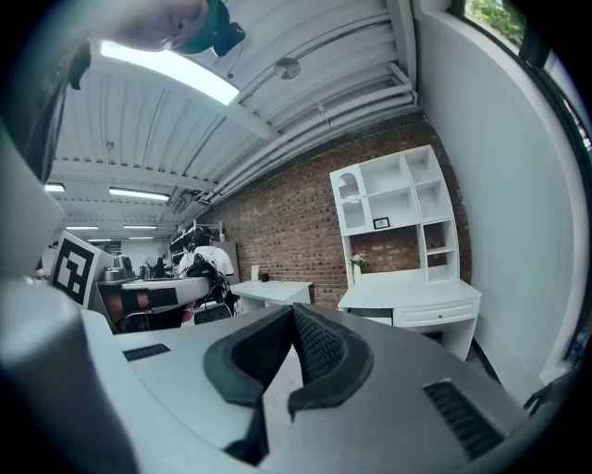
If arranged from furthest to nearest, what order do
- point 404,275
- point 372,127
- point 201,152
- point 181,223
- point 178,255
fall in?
point 181,223 → point 178,255 → point 201,152 → point 372,127 → point 404,275

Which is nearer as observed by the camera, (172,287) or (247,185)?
(172,287)

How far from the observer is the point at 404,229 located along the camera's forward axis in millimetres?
1187

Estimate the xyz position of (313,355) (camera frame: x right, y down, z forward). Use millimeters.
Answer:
(10, 70, 65)

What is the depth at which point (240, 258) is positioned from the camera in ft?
8.401

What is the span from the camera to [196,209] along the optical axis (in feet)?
10.782

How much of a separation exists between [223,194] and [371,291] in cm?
287.9

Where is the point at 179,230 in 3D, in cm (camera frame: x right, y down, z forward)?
(-314.4, -4.8, 320.2)

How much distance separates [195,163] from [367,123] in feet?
8.919

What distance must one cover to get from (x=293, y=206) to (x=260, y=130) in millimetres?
1090

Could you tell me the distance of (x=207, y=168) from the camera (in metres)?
2.263

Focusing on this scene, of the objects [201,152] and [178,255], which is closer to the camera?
[201,152]

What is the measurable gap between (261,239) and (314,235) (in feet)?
3.147

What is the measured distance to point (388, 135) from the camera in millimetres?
1216

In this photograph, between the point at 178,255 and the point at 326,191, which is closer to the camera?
the point at 326,191

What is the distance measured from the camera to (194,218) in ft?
11.996

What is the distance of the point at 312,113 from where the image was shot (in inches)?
59.15

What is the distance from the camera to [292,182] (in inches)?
75.90

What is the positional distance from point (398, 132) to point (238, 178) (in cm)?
237.6

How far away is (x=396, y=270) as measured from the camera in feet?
4.004

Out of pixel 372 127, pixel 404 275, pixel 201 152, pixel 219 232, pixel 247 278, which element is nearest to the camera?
pixel 404 275

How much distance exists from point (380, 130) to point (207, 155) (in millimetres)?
2537

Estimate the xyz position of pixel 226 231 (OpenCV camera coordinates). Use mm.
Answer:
(-1497, -19, 2873)
